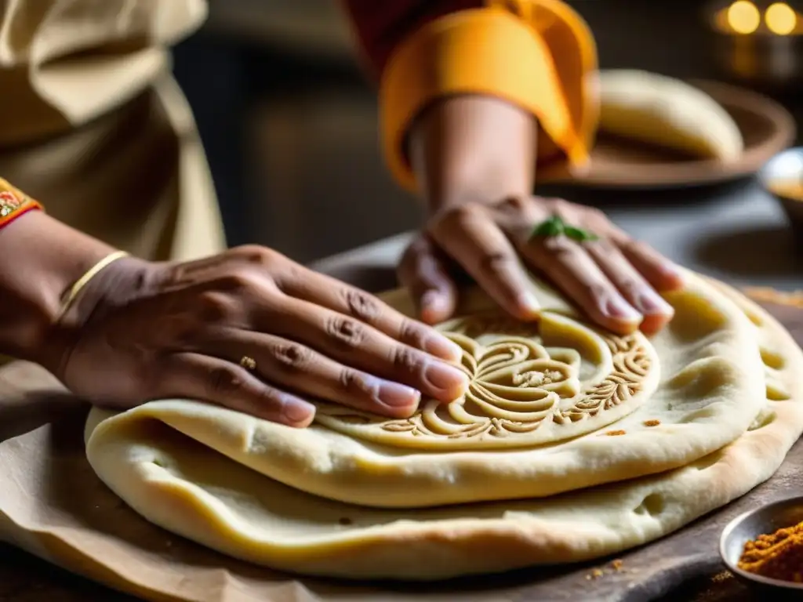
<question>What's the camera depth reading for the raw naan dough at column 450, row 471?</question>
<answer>approximately 66.8 cm</answer>
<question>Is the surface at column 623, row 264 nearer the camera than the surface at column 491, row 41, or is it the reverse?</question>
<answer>the surface at column 623, row 264</answer>
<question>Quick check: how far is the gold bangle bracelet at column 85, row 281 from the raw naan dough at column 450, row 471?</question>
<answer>approximately 21.1 cm</answer>
